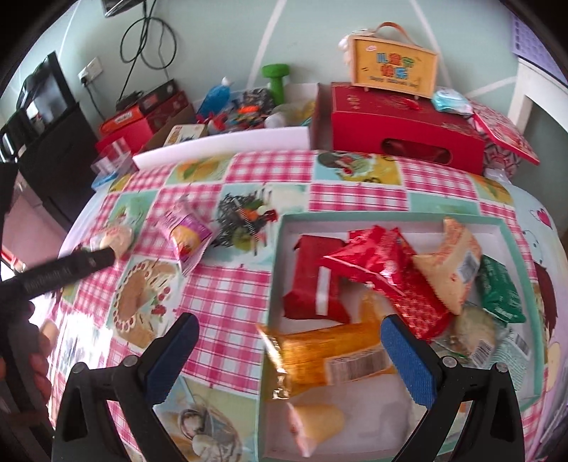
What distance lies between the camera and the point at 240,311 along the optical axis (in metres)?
0.206

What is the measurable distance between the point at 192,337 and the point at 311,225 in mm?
170

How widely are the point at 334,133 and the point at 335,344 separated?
0.345 metres

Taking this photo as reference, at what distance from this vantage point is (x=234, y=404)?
6.15 inches

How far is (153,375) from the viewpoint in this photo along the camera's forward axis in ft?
0.194

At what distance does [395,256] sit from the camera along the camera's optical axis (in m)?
0.147

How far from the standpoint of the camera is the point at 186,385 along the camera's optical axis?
168mm

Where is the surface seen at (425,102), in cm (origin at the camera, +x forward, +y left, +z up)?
(35.1, -32.7, 35.3)

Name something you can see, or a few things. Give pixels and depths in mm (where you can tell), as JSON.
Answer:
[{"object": "beige packet", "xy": [451, 263], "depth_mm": 145}, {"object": "yellow handled box", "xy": [394, 68]}, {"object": "white foam strip", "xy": [220, 146], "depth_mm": 347}, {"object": "green packet", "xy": [497, 288]}, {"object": "red gift box", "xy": [405, 124], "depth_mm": 303}, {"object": "green dumbbell", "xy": [277, 78], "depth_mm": 434}]

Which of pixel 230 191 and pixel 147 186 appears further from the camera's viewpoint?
pixel 147 186

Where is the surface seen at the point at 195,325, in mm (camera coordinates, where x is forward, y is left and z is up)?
(98, 46, -38)

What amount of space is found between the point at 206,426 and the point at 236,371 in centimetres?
6.8

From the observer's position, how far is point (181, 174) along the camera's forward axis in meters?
0.324

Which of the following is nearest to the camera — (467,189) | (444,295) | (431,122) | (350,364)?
(350,364)

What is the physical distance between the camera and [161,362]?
0.216 ft

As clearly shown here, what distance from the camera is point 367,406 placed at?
139mm

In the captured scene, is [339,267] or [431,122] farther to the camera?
[431,122]

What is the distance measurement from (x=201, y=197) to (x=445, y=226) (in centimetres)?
31.9
